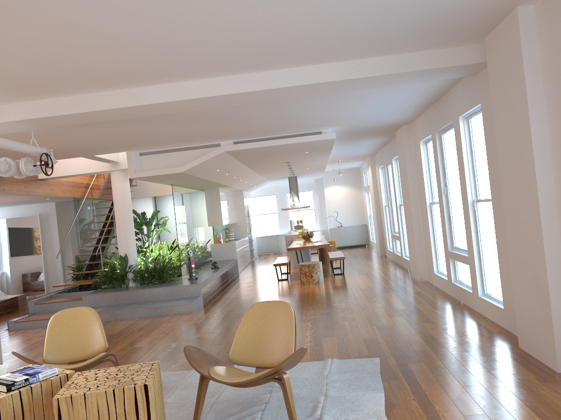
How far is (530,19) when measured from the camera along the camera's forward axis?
12.1 feet

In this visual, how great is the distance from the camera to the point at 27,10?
2.89m

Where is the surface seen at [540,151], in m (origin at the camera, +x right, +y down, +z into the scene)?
(1.97, -0.45, 3.68)

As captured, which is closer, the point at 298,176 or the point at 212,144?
the point at 212,144

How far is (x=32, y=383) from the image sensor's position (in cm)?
308

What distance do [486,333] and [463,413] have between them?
75.9 inches

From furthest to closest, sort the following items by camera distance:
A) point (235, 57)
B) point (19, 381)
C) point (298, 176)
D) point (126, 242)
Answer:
point (298, 176)
point (126, 242)
point (235, 57)
point (19, 381)

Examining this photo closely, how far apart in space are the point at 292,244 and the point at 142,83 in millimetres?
6701

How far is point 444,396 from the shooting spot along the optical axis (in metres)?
3.46

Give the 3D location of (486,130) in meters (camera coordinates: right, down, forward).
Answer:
(2.08, -0.80, 4.92)

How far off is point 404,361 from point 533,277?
4.28ft

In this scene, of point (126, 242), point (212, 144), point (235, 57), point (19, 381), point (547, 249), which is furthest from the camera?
point (126, 242)

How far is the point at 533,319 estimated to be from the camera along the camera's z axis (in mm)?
4005

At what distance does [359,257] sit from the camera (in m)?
13.1

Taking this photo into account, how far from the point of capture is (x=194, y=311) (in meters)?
7.85

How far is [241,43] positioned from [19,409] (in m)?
2.97

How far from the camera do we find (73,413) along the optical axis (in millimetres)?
2778

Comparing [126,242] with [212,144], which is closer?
[212,144]

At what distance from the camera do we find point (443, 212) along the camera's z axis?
6848 millimetres

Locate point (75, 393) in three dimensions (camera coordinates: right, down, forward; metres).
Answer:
(-1.19, 1.07, 2.82)

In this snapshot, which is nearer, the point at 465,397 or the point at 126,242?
the point at 465,397

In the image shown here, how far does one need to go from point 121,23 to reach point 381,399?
3.18 meters

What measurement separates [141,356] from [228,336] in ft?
3.46
